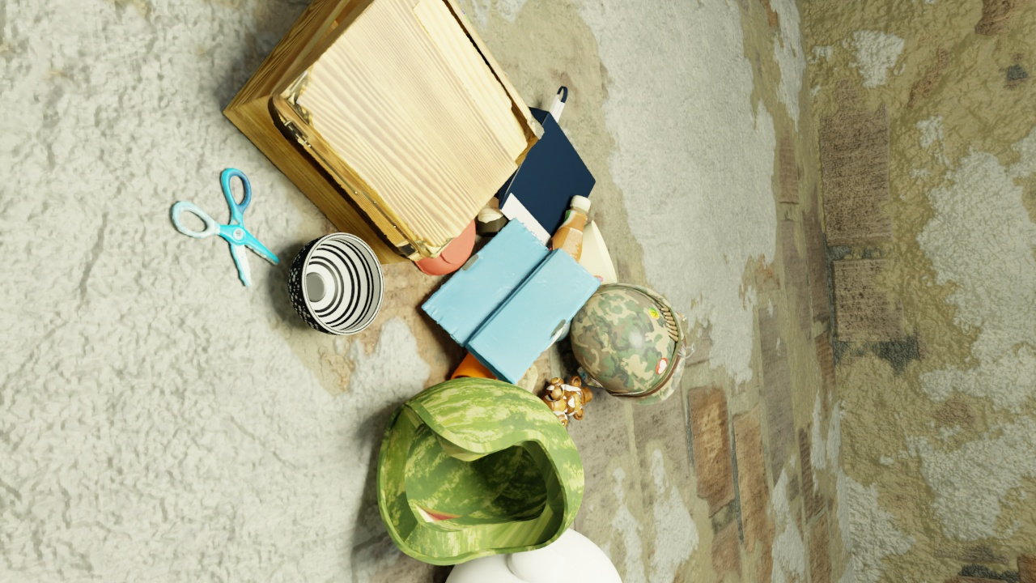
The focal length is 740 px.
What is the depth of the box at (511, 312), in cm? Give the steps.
Endpoints: (566, 252), (469, 354)
True size ~ 20.5 cm
Size in pixels = sqrt((566 - 469)**2 + (354 - 252)**2) = 141 px
Distance = focal length * true size / size in pixels = 740 * 20.5 / 141 = 107.6 cm
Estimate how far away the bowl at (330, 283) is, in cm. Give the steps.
Endpoints: (335, 232), (335, 335)
True size ~ 12.2 cm
Size in pixels = 335 - 232 = 103 px
Distance = focal length * true size / size in pixels = 740 * 12.2 / 103 = 87.7 cm
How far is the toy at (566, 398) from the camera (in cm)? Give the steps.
Endpoints: (550, 379), (583, 418)
True size ~ 8.7 cm
Size in pixels = sqrt((583 - 550)**2 + (418 - 379)**2) = 51 px
Distance = focal length * true size / size in pixels = 740 * 8.7 / 51 = 126.2 cm
